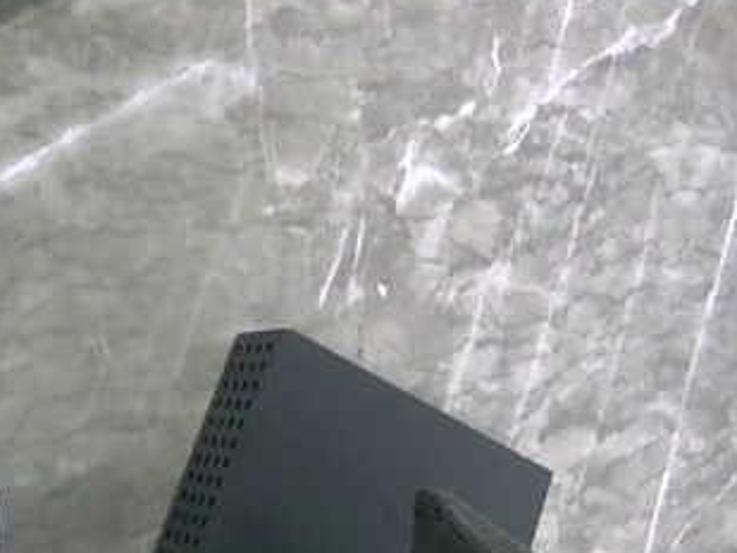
The distance from the camera to pixel (547,404) is 31 cm.
Between pixel (461,175) and pixel (180,339), the distance is 11 cm.
The actual distance between pixel (301,539) and pixel (587,425) is close to 13 cm.
In terms of distance to the camera, between pixel (587,425) and pixel (327,277) the larger belongs to pixel (587,425).
